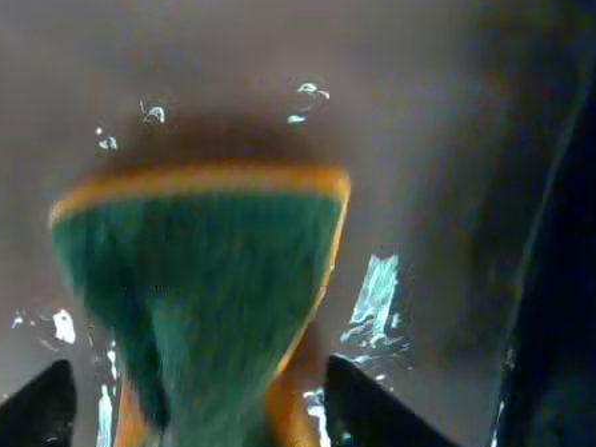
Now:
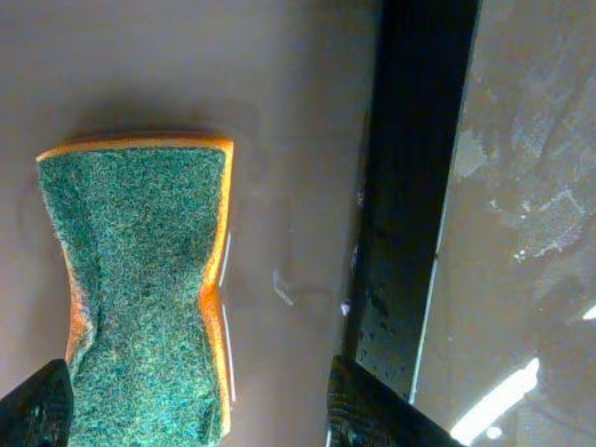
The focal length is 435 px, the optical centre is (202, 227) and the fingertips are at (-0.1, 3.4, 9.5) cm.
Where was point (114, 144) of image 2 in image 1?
[161, 185]
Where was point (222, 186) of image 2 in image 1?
[329, 249]
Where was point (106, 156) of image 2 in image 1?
[150, 206]
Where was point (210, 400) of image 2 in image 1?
out of view
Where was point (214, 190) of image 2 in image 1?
[318, 258]
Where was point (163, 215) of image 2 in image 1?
[240, 294]
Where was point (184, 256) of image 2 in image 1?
[268, 350]
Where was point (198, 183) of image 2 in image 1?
[295, 248]
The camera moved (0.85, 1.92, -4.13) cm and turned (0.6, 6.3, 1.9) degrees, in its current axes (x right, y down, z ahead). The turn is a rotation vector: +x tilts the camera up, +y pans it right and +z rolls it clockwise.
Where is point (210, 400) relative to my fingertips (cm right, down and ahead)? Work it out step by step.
Same point in image 1: out of view, so can't triangulate
Depth ≈ 13.3 cm
Right of the camera = (x - centre x) · depth / focal length = (210 - 202) · 13.3 / 435 = 0.2 cm
Down from the camera = (y - centre y) · depth / focal length = (400 - 227) · 13.3 / 435 = 5.3 cm
Offset = (right, down, depth) - fingertips = (0.2, 5.3, 13.3) - (-0.1, 3.4, 9.5) = (0.3, 1.9, 3.8) cm
Between the fingers? no
